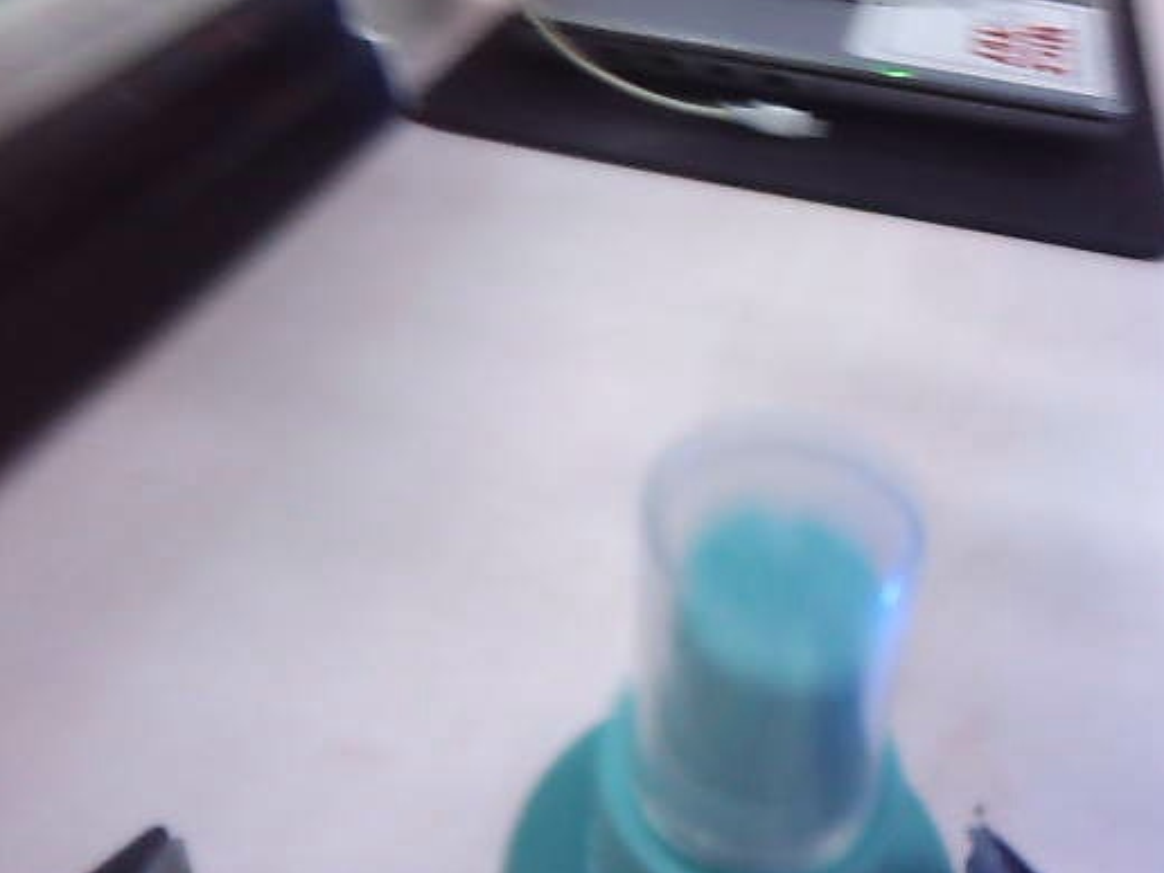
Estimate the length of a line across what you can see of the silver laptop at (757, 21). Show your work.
Real span: about 22.1 cm
Edge pixels: (558, 21), (1117, 21)
Apparent span = 1117 - 558 = 559 px
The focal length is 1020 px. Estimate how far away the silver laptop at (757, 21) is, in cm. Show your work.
Depth = focal length * real span / apparent span = 1020 * 22.1 / 559 = 40.3 cm
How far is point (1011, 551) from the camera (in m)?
0.233
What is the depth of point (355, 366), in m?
0.265
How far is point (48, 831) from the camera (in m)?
0.173
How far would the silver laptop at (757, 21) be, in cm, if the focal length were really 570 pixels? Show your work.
Depth = focal length * real span / apparent span = 570 * 22.1 / 559 = 22.5 cm
